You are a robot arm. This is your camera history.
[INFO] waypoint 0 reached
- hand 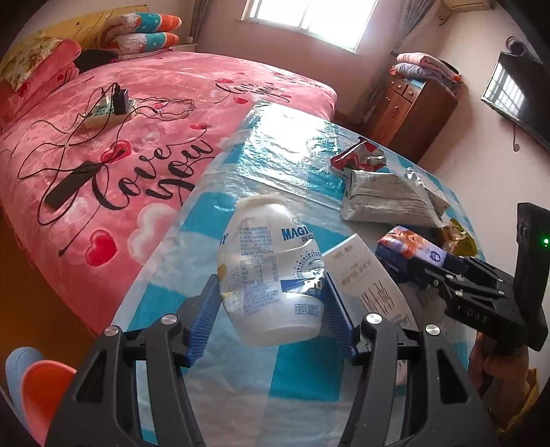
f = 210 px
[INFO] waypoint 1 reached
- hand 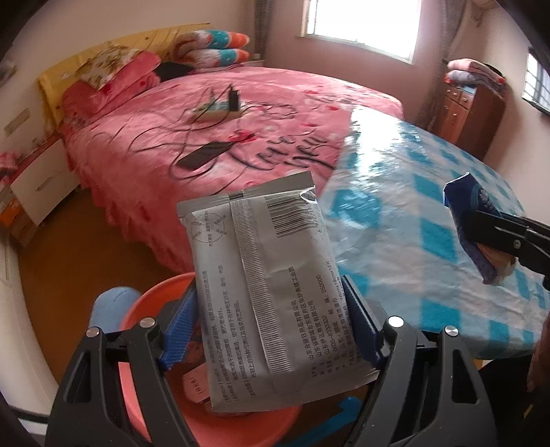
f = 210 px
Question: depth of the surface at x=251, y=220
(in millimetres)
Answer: Roughly 122 millimeters.

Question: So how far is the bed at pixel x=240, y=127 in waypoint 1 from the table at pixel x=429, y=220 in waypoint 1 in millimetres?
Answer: Roughly 550 millimeters.

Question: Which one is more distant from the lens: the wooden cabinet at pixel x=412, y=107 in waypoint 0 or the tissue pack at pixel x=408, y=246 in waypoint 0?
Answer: The wooden cabinet.

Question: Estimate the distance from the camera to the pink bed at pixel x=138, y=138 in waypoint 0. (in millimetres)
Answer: Roughly 398 millimeters.

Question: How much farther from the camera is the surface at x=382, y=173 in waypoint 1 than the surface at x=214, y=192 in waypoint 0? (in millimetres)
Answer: 53 millimeters.

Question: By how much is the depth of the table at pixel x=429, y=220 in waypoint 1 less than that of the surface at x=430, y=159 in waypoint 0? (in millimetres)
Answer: 965 millimeters.

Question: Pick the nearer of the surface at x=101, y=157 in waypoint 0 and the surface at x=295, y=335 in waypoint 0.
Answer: The surface at x=295, y=335 in waypoint 0.

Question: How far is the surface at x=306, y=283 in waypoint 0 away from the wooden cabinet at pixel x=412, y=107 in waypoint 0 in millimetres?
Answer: Roughly 1628 millimeters.

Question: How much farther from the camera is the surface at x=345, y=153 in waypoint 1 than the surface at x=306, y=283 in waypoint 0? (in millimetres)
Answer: 225 millimeters.

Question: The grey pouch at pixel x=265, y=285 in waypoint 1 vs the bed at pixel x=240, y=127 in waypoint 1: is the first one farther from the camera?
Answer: Nope.

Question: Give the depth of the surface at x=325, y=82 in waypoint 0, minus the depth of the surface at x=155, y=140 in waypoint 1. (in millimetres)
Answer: 1506 millimeters.

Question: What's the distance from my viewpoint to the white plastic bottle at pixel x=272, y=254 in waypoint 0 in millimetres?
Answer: Roughly 110 millimeters.

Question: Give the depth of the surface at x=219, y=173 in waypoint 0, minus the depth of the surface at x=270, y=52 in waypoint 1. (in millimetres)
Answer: -1999 millimeters.

